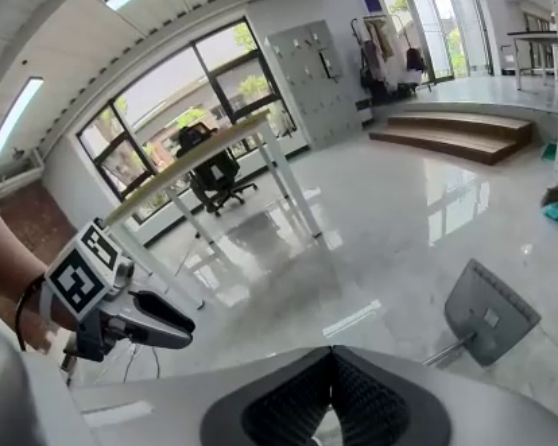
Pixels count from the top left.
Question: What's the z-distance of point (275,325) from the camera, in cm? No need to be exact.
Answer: around 83 cm

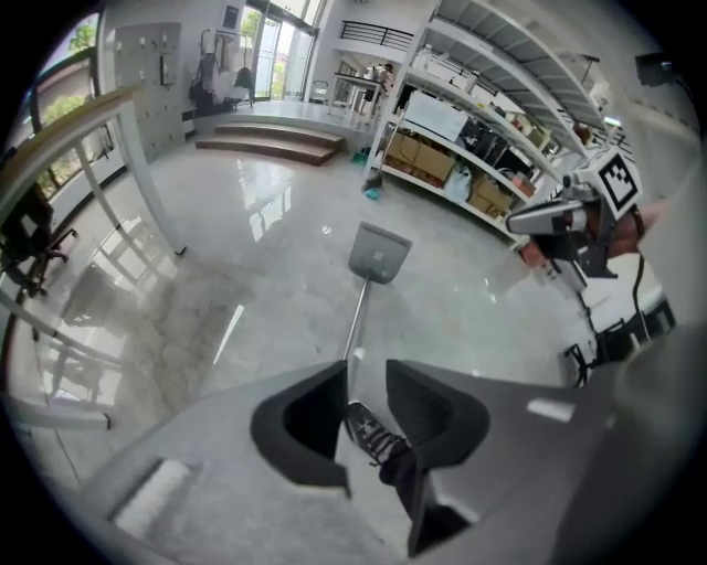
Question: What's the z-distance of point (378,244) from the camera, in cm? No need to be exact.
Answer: around 68 cm

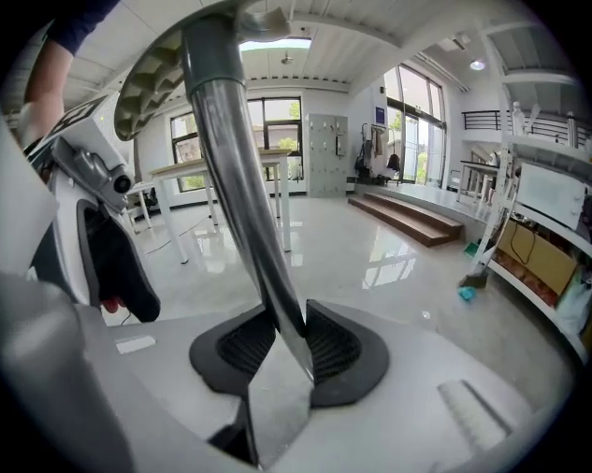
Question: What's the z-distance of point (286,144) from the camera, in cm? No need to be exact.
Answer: around 306 cm

